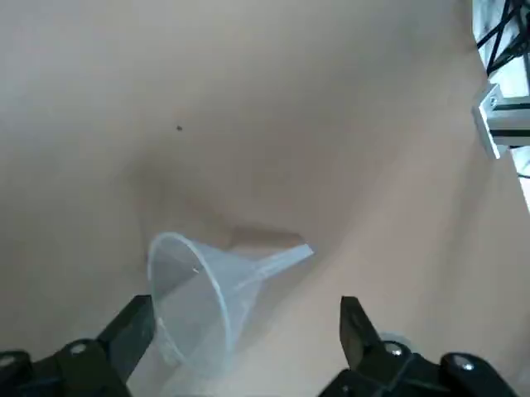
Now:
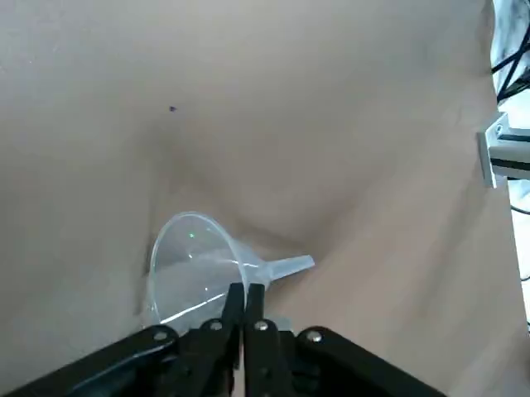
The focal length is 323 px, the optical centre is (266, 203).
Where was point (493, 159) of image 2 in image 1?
[492, 130]
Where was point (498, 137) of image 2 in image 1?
[493, 109]
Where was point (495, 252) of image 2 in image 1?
[509, 222]
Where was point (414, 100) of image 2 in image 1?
[404, 85]
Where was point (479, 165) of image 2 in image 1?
[479, 138]
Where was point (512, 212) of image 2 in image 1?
[520, 180]
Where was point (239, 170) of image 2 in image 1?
[246, 175]
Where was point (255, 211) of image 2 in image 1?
[266, 211]
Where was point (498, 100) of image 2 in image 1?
[488, 73]
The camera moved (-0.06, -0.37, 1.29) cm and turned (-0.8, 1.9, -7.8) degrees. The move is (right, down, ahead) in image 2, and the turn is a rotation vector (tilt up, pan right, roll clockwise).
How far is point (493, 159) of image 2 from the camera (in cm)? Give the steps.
Same point in image 1: (492, 130)
Lens distortion: small
Corrected for the turn = (492, 130) rotated by (0.8, -1.9, 7.8) degrees = (485, 157)
Shift in x = 485 - 493 = -8 px, too small to triangulate
Depth by eye ≈ 36.9 cm
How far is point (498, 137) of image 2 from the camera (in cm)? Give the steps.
Same point in image 1: (493, 109)
Lens distortion: small
Corrected for the turn = (493, 109) rotated by (0.8, -1.9, 7.8) degrees = (489, 137)
Shift in x = 489 - 498 = -9 px, too small to triangulate
Depth by eye ≈ 36.7 cm
